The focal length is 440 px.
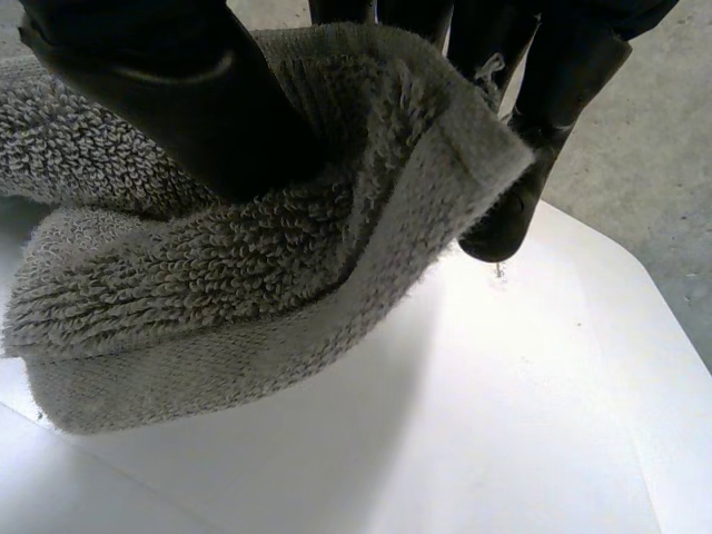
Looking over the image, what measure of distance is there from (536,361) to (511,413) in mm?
57

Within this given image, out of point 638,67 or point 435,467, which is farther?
point 638,67

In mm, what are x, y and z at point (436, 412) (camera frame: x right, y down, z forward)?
(37, 66, 193)

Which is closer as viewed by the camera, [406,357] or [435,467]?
[435,467]

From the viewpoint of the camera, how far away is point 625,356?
0.320 m

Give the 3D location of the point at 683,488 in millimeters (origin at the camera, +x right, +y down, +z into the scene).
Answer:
(177, 121, 232)

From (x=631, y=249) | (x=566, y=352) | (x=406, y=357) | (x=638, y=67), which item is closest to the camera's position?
(x=406, y=357)

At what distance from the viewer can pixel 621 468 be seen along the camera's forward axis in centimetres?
22.1

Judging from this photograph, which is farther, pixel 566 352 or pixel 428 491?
pixel 566 352

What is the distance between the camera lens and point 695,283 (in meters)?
0.585

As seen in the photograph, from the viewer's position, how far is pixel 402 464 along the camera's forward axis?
0.166 metres

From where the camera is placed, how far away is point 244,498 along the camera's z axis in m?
0.133

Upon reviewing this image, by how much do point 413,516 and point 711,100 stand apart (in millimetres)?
577

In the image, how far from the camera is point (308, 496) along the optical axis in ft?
0.464

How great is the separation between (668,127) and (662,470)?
436 mm

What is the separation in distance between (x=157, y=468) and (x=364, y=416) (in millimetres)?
78

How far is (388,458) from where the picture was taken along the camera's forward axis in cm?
16.5

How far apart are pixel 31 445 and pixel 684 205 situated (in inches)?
26.42

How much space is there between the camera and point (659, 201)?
1.805ft

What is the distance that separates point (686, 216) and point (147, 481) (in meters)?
0.655

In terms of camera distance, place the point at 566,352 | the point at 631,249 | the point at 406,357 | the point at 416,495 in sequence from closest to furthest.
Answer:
the point at 416,495, the point at 406,357, the point at 566,352, the point at 631,249

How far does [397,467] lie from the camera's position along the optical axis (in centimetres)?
16.4

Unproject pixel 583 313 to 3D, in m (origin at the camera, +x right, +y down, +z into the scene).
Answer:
(0.182, 0.039, 0.343)
